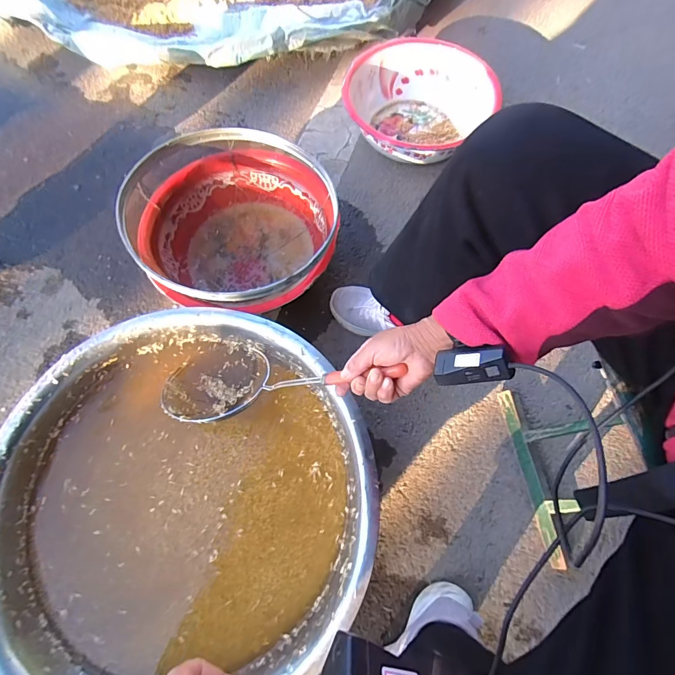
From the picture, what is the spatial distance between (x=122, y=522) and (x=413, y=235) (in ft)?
1.965

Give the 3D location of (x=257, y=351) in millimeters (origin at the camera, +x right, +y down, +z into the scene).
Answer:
(-137, 24, 646)

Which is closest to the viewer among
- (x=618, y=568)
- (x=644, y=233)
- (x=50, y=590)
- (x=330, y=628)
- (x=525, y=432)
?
(x=644, y=233)

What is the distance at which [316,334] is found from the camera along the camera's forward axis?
77.8 cm

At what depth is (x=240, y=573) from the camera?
1.803ft

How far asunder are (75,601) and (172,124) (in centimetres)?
103.1

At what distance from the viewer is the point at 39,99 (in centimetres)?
100.8

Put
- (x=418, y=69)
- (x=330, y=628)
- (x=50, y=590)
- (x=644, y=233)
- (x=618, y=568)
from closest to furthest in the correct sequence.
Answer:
1. (x=644, y=233)
2. (x=618, y=568)
3. (x=330, y=628)
4. (x=50, y=590)
5. (x=418, y=69)

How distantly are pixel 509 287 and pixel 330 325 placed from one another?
1.590ft

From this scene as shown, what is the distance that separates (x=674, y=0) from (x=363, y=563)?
1782 millimetres

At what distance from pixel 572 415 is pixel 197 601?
0.709 m

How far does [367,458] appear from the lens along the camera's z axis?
545mm

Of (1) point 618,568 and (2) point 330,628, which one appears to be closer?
(1) point 618,568

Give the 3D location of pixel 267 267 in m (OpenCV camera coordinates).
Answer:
(-0.143, -0.141, 0.761)

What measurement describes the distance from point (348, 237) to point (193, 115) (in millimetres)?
550

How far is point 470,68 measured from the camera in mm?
904

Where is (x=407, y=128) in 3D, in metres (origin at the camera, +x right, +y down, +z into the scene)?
(0.179, -0.535, 0.963)

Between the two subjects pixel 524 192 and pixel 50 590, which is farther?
pixel 50 590

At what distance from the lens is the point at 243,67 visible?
995 millimetres

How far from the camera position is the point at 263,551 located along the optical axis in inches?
21.93

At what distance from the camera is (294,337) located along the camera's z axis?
1.990 ft

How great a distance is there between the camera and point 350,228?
0.873 m

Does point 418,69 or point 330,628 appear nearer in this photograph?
point 330,628
